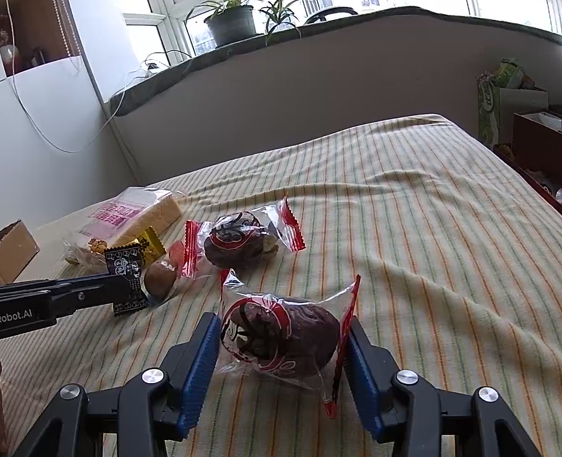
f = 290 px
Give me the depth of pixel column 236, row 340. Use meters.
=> Approximately 0.103 m.
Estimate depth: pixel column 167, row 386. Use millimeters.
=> Roughly 69 mm.
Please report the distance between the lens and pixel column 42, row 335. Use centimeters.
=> Looks like 18.1 cm.
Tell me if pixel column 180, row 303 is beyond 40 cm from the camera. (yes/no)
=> no
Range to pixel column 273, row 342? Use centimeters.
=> Depth: 9.5 cm.
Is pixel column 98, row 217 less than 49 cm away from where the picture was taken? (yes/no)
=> yes
